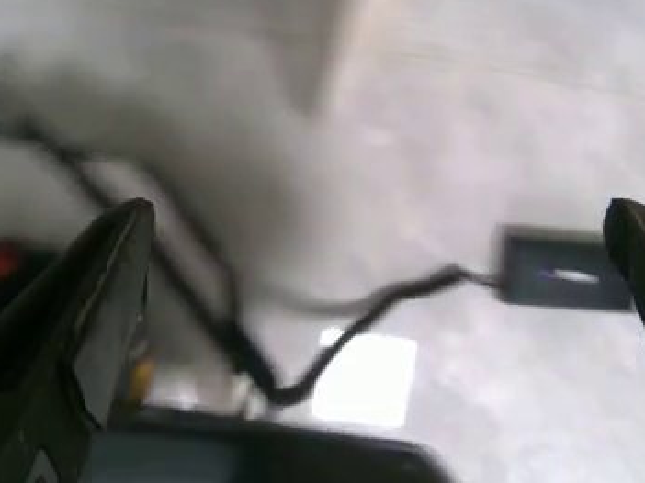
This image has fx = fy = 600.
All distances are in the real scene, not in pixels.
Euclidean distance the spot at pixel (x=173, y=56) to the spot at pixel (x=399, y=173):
14.5 in
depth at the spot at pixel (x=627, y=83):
35.6 in
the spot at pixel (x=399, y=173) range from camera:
35.6 in
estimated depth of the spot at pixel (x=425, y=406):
37.5 in
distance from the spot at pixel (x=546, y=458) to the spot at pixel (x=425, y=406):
8.7 in
